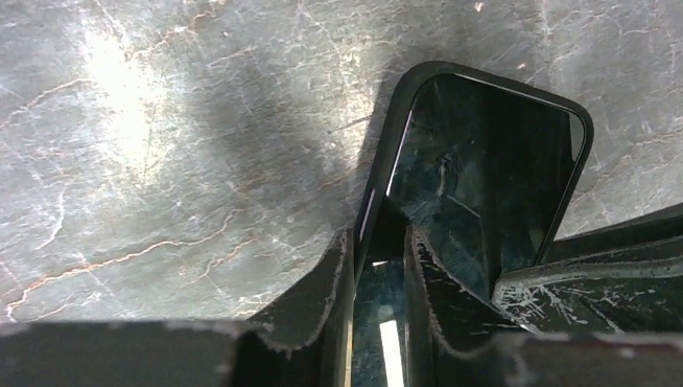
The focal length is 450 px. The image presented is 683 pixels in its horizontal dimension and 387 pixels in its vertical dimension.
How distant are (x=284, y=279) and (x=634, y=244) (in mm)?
111

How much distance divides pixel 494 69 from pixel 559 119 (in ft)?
0.100

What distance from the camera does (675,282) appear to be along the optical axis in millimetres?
105

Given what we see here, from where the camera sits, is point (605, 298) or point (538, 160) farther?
point (538, 160)

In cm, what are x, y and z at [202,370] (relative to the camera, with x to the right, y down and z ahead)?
(-1.0, 1.2, 3.3)

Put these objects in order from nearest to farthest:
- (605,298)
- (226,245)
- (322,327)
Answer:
(322,327) → (605,298) → (226,245)

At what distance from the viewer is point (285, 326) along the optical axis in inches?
2.94

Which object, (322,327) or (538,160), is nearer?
(322,327)

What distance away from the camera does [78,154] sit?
130 mm

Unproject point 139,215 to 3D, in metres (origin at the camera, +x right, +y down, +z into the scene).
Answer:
(-0.059, 0.007, 0.140)

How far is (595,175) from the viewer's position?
172 mm

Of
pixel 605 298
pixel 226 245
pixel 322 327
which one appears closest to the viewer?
pixel 322 327

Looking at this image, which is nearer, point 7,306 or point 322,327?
point 322,327

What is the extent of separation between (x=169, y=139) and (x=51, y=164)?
1.21 inches

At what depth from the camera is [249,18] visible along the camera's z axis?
12.7 cm

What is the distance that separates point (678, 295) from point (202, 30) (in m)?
0.142

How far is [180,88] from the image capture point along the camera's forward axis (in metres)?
0.130

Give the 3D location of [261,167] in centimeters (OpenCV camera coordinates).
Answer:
(-2.4, -0.8, 14.3)

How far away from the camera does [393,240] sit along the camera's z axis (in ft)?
0.504

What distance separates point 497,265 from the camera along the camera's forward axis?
6.49 inches

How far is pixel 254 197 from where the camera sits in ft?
0.477

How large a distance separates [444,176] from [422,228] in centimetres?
2.0

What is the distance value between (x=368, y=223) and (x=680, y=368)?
0.404ft
